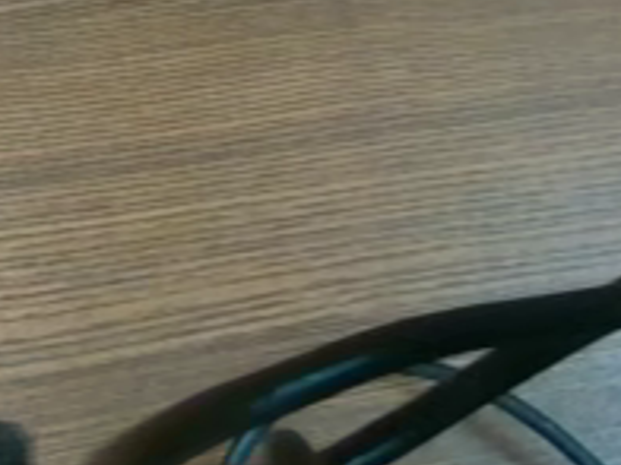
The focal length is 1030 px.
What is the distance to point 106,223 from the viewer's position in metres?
0.294

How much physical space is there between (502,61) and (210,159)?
0.344 feet

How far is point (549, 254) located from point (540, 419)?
5.0cm

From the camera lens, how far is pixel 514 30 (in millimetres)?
348

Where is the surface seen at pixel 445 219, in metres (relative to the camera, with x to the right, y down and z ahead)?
(0.040, -0.005, 0.329)

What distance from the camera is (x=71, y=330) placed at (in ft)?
0.940

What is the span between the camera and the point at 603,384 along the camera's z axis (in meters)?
0.337

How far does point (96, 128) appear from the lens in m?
0.297

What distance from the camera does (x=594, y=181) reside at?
34.8cm

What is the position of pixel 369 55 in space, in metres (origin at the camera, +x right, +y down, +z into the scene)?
(0.018, -0.057, 0.330)

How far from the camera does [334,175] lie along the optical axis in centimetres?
31.9

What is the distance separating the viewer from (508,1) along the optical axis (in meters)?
0.349

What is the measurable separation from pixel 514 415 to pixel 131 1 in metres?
0.170

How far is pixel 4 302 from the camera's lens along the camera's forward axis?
282mm

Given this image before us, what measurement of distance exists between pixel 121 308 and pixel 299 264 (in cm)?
5.5

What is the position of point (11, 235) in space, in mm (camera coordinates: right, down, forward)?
(-85, 1, 285)
